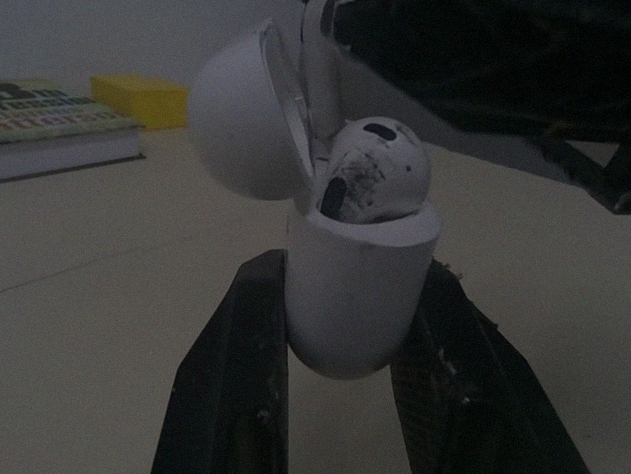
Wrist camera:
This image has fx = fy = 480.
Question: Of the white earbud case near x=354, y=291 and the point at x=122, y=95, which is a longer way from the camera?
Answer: The point at x=122, y=95.

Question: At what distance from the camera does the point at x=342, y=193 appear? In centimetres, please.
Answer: 6.2 centimetres.

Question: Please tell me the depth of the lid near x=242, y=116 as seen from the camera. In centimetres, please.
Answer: 5.7 centimetres.

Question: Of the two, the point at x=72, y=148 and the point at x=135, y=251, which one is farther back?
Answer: The point at x=72, y=148.

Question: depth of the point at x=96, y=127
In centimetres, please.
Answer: 41.9 centimetres.

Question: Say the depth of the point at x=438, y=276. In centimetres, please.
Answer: 7.7 centimetres.

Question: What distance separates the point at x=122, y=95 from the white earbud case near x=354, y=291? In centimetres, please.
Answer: 53.4 centimetres.

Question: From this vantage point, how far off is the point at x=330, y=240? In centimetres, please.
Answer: 6.0 centimetres.

